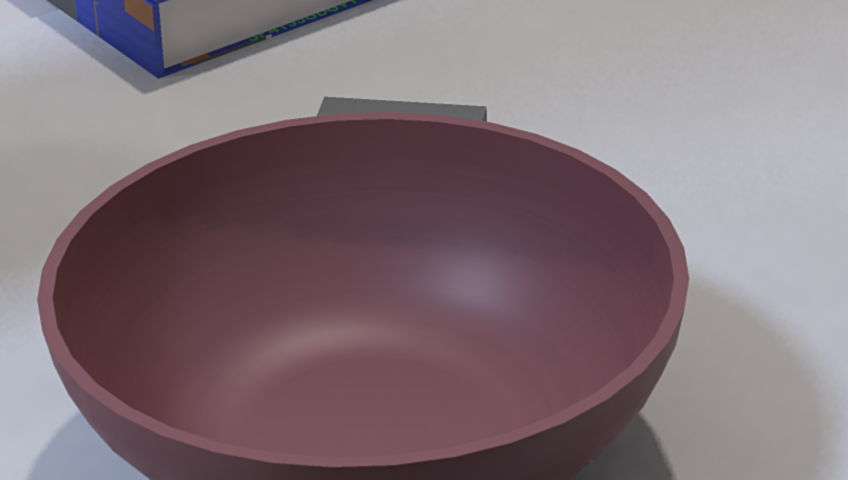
Distance of the spot at pixel 158,202 relative to the bowl near 365,304 (mm)? Just the number.
Answer:
50
Distance of the spot at pixel 543,219 relative to the spot at pixel 556,101 (mm)? Just the number.
Answer:
100
Distance of the spot at pixel 735,479 relative to the spot at pixel 596,335 (mm)? Just the number.
Answer:
43
Distance of the spot at pixel 606,45 relative to the spot at pixel 331,393 (mm)? Just the number.
Answer:
168
Guess how far the spot at pixel 556,101 is from the lens. Measure in mm. Just the number.
Answer:
743
If I'm looking through this camera, how far away is the bowl near 365,304 (mm)? Just the number.
Answer:
655
